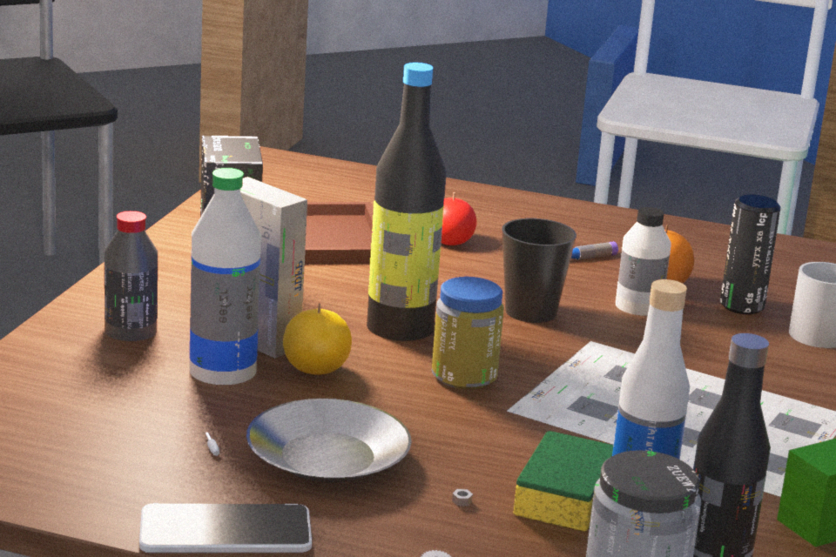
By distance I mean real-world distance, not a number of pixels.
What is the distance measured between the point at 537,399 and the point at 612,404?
0.078 m

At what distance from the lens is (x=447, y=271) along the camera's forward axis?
208.1cm

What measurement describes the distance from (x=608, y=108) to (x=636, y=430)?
223.4cm

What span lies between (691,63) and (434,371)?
369.1cm

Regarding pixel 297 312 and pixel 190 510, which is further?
pixel 297 312

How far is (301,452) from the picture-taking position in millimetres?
1634

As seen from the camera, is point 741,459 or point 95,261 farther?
point 95,261

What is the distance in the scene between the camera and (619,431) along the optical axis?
1527mm

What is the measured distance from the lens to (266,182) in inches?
91.69

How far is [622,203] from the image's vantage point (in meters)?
4.056

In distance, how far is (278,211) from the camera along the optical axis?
176.4cm

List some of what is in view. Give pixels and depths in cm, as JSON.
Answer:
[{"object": "plate", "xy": [328, 439], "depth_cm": 166.3}, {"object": "bottle", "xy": [131, 281], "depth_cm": 181.6}]

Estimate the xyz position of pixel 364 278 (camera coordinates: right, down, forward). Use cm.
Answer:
(-6.4, -0.1, 204.6)

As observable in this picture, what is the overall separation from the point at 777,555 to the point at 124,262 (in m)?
0.736

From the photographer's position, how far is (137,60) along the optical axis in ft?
17.409

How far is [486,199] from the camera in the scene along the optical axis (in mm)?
2325

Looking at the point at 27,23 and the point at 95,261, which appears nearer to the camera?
the point at 95,261

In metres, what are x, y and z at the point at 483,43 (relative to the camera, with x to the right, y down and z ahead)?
(0.224, -0.804, 5.870)
